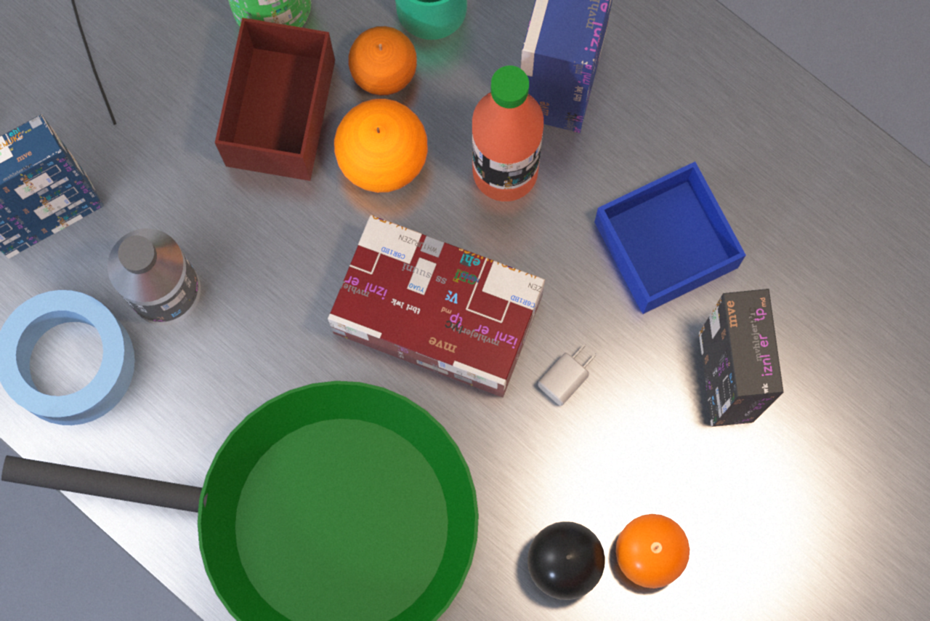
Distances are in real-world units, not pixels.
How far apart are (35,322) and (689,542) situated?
600mm

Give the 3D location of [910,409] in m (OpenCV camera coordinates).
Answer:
(0.395, 0.087, 1.549)

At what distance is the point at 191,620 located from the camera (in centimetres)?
244.6

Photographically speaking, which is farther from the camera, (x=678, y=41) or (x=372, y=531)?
(x=678, y=41)

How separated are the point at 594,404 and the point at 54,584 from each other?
1.182 m

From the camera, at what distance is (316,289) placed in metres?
1.576

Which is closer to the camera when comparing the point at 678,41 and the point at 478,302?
the point at 478,302

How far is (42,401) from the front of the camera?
1.507m

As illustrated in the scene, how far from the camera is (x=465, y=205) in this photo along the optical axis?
1592mm

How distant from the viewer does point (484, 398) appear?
1553 mm

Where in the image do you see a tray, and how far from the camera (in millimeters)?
[669,237], 1581 millimeters

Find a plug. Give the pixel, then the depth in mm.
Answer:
(564, 377), 1532 mm

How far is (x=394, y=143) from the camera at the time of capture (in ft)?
5.009

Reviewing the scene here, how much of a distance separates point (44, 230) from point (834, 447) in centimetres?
73.0

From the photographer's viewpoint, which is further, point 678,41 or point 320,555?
point 678,41

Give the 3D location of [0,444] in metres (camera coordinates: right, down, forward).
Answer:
(-0.666, 0.192, 2.502)

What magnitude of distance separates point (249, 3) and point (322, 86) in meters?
0.099

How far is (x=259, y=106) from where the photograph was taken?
5.284ft

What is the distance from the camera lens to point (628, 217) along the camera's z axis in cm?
158.5
